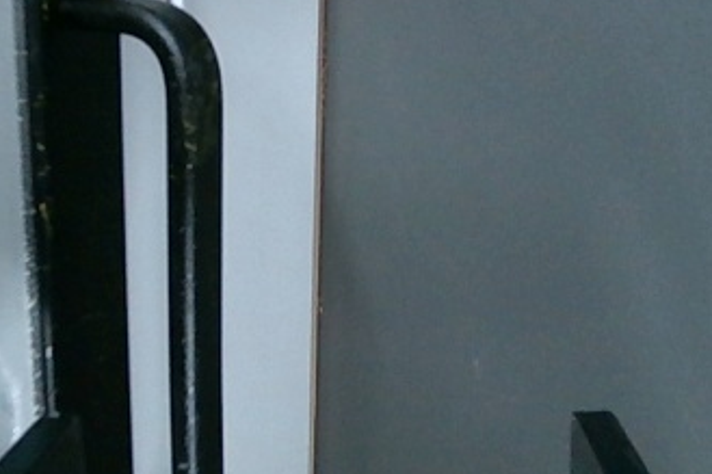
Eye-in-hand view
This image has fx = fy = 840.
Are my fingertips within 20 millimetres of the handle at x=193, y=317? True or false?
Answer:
false
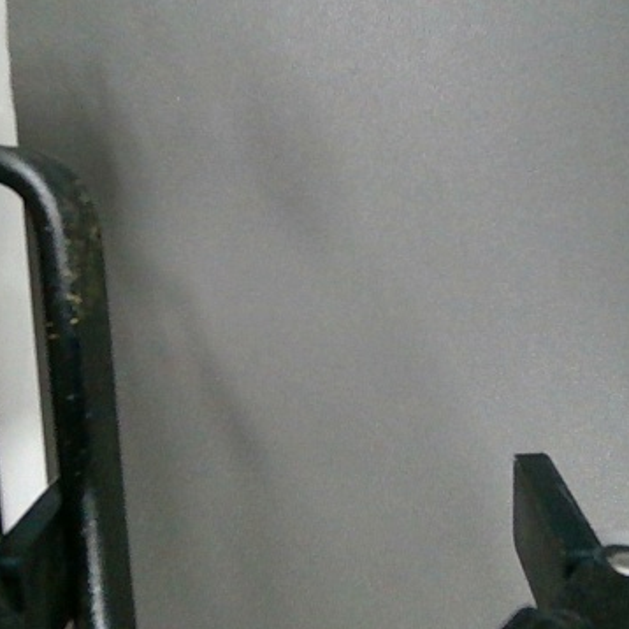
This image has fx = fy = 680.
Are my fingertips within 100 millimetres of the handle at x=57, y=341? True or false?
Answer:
true
